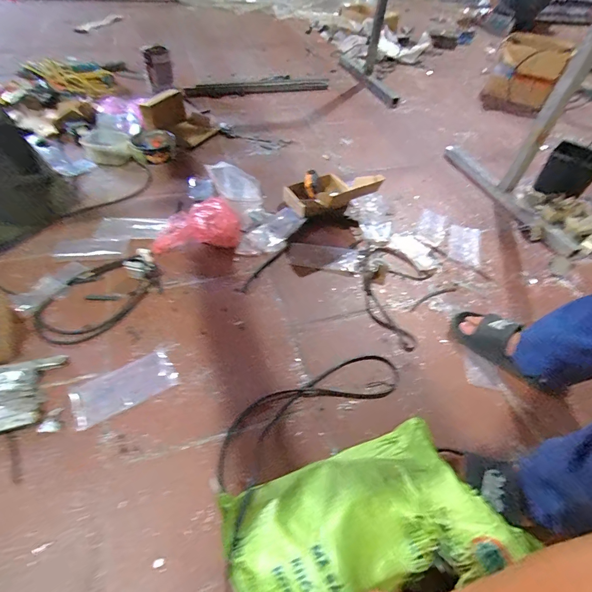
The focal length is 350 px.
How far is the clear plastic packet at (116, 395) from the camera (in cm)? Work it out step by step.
Edge pixels: (71, 412), (173, 363)
Real span ≈ 22.8 cm
Apparent span = sqrt((173 - 71)^2 + (412 - 363)^2) = 113 px
Distance from the camera = focal length * real span / apparent span = 350 * 22.8 / 113 = 70.6 cm
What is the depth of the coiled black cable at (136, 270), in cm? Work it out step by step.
Edge pixels: (37, 334), (158, 266)
Real span ≈ 33.5 cm
Apparent span = sqrt((158 - 37)^2 + (334 - 266)^2) = 139 px
Distance from the camera = focal length * real span / apparent span = 350 * 33.5 / 139 = 84.4 cm
